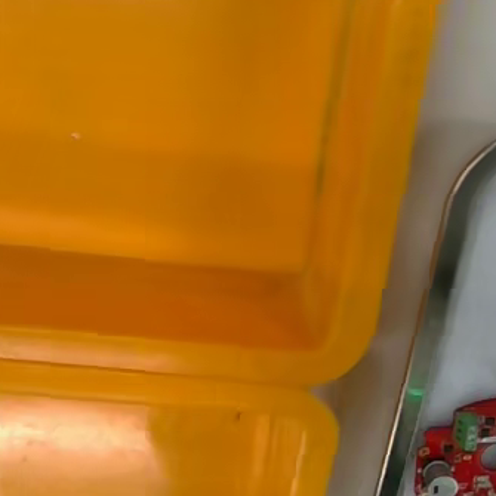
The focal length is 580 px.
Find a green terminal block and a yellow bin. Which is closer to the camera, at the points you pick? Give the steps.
Green terminal block: pixel (465, 431), depth: about 31.4 cm
Yellow bin: pixel (173, 102), depth: about 25.0 cm
Depths: 25.0 < 31.4
Closer: yellow bin
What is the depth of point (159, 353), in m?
0.224
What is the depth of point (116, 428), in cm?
31.4
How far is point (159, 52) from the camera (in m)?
0.242
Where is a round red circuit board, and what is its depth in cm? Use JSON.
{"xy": [495, 468], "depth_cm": 33.3}
